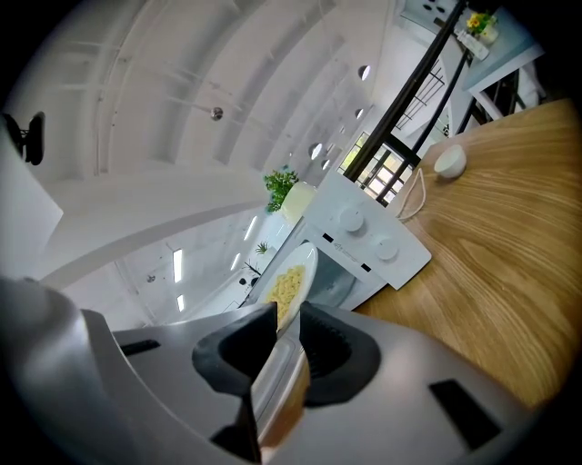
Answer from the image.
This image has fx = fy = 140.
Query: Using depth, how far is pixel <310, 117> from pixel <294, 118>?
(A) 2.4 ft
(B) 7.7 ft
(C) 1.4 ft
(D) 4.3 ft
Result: (A)
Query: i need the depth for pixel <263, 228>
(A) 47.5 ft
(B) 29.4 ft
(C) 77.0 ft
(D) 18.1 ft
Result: (D)
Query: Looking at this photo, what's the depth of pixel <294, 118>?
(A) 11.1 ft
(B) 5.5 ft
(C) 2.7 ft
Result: (A)
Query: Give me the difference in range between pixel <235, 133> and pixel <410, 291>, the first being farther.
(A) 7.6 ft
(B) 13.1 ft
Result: (A)
